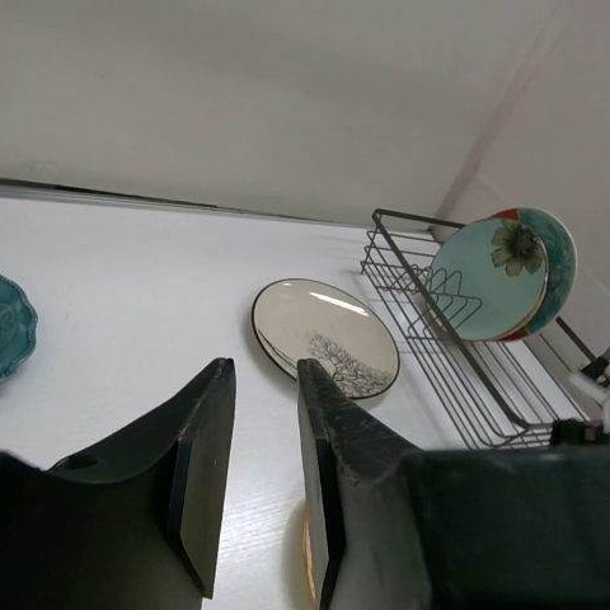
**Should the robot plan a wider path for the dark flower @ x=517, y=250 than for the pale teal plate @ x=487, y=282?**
No.

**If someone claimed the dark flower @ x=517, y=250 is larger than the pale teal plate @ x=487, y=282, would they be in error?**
Yes.

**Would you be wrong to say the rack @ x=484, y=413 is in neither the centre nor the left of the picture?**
No.

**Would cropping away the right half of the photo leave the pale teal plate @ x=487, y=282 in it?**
No.

